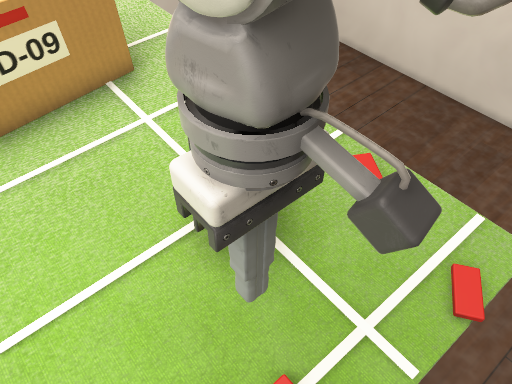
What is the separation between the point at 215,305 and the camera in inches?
15.40

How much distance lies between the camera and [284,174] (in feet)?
0.61

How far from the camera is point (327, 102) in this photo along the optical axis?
0.18 meters

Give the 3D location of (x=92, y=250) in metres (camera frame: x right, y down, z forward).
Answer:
(-0.176, 0.063, 0.436)

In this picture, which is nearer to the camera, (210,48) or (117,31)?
(210,48)

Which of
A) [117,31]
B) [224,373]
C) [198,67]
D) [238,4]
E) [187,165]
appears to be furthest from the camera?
[117,31]

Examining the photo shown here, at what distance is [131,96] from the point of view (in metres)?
0.62

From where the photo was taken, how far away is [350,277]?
40.7 cm

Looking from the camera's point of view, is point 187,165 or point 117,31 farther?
point 117,31

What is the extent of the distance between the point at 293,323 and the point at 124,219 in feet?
0.73

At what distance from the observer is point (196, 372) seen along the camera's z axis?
35.1cm

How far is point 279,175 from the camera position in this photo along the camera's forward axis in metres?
0.18

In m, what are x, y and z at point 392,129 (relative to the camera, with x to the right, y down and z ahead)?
(0.551, -0.252, 1.638)

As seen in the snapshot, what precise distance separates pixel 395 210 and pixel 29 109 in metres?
0.57

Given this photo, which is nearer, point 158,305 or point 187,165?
point 187,165

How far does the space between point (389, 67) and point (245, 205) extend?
1938mm

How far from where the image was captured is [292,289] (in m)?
0.40

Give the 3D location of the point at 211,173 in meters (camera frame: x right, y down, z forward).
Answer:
(-0.021, -0.009, 0.190)

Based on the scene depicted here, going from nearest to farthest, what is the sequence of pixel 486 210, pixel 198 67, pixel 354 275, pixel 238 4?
pixel 238 4
pixel 198 67
pixel 354 275
pixel 486 210

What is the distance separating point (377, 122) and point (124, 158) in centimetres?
134.5

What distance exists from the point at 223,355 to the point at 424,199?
26.5cm

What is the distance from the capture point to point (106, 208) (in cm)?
47.4

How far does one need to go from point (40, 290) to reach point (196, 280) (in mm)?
156
